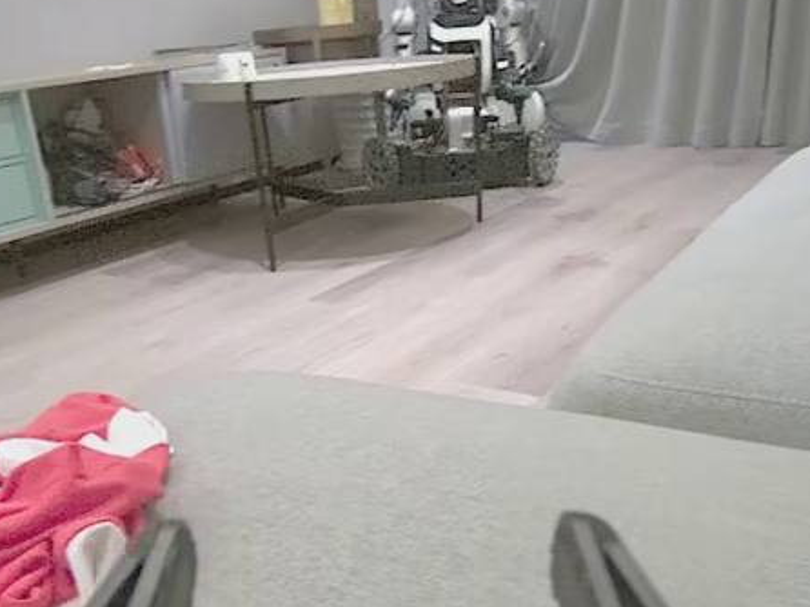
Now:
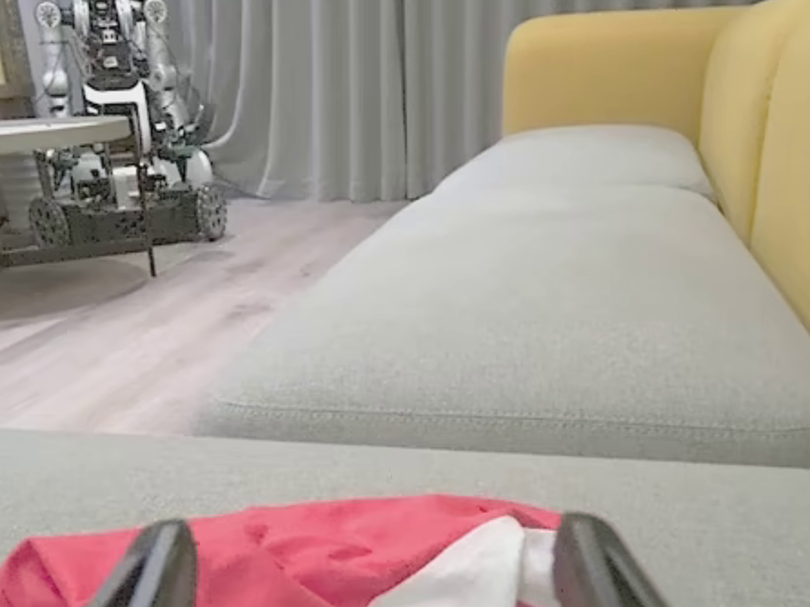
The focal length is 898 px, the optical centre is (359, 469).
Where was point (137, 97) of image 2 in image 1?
[481, 34]
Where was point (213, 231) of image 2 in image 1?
[542, 176]
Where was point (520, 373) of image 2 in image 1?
out of view
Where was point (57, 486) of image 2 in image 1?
[453, 461]
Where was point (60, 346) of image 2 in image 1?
[387, 288]
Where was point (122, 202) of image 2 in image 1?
[454, 144]
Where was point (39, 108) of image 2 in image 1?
[383, 47]
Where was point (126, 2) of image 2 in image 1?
out of view
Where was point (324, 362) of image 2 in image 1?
[725, 339]
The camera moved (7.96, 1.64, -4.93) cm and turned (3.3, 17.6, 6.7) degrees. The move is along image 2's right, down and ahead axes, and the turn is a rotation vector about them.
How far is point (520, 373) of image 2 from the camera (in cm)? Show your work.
In image 1: out of view, so can't triangulate
Depth ~ 73.9 cm
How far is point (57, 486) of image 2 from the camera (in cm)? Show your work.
In image 1: (453, 461)
Lens distortion: small
Without the rotation = (453, 461) rotated by (-3.3, -17.6, -6.7) degrees = (176, 519)
Shift in x = 176 - 57 = 119 px
Pixels from centre = 176 - 359 = -183 px
Depth = (focal length * move right - pixels from centre * move ahead) / shift = (898 * 7.96 - (-183) * (-4.93)) / 119 = (7148.08 - 902.19) / 119 = 6245.89 / 119 = 52.5 cm
